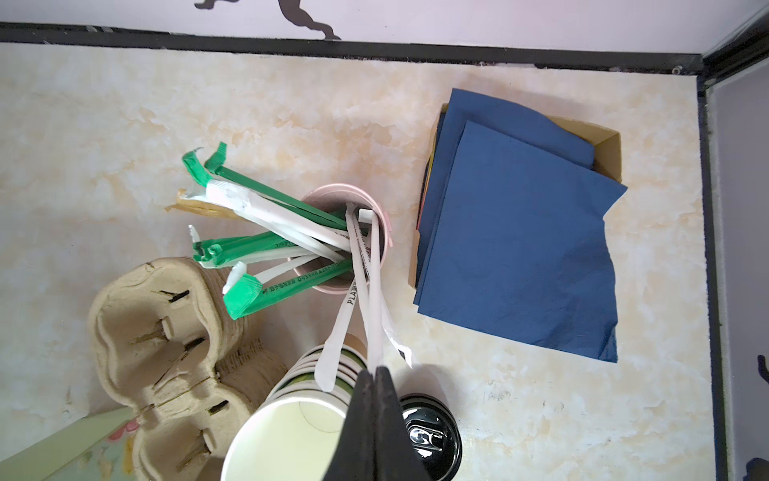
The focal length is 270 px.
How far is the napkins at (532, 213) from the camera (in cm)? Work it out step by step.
Real size ≈ 23.4 cm
Edges: (505, 338), (553, 123)
Size in the image = √((553 − 505)² + (338 − 123)²) = 220 px
Distance = focal length × real size / size in the image = 270 × 23.4 / 220 = 28.7 cm
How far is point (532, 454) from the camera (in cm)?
33.2
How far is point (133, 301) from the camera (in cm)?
24.7
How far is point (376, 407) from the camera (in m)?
0.074
